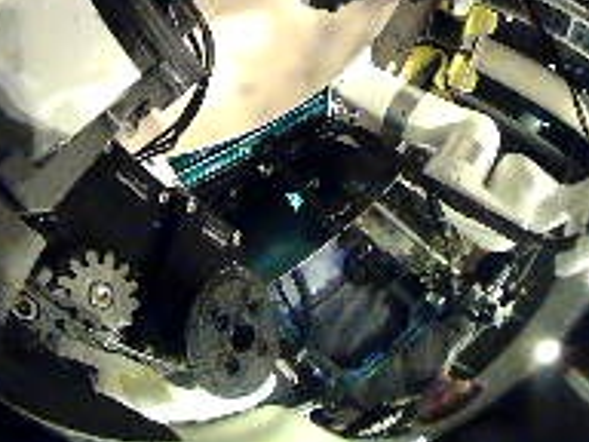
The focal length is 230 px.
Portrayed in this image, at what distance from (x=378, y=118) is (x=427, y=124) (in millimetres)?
91

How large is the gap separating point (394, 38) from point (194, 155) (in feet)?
7.222

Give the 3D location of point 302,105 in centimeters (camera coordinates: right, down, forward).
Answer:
(1.9, -20.7, 40.9)

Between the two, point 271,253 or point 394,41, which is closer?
point 271,253

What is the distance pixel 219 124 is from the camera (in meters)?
0.237

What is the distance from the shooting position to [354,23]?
23.8cm

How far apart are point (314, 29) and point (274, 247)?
336mm

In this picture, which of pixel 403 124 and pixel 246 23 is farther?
pixel 403 124

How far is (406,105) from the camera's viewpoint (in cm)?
35.7

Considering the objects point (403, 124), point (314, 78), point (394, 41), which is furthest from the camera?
point (394, 41)

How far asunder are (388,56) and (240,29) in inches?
88.74

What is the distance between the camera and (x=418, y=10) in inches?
61.96

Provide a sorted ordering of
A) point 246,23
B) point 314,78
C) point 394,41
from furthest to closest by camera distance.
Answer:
point 394,41 → point 314,78 → point 246,23

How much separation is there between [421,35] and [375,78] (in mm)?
2698

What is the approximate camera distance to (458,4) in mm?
2014

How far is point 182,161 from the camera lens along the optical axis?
33.5 cm

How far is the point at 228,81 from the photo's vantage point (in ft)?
0.638

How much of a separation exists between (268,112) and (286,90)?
1.44 inches

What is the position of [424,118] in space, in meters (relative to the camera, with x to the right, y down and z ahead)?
(0.222, -0.138, 0.350)

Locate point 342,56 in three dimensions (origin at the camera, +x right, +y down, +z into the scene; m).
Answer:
(0.079, -0.219, 0.278)

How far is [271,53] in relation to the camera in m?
0.197

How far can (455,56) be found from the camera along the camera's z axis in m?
2.293

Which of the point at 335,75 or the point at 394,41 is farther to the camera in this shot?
the point at 394,41
